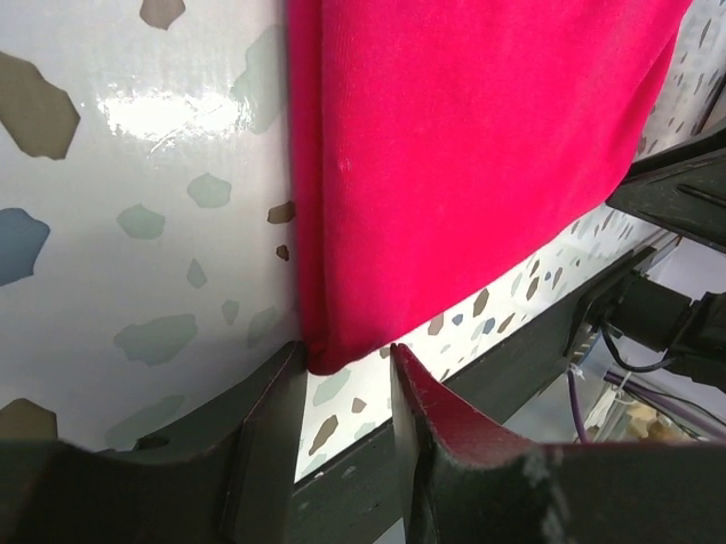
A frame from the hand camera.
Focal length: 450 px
- Report the depth value at pixel (x=193, y=422).
- 8.1 cm
- Is the distance from the camera to pixel (x=311, y=94) greater than the distance to pixel (x=375, y=426)?
- no
- Estimate the real-world distance between pixel (x=503, y=249) and pixel (x=113, y=418).
- 16.4 cm
- does the camera sit more than 10 cm from pixel (x=598, y=164)
- yes
- how far away is pixel (x=598, y=164) from pixel (x=12, y=314)
- 25.5 cm
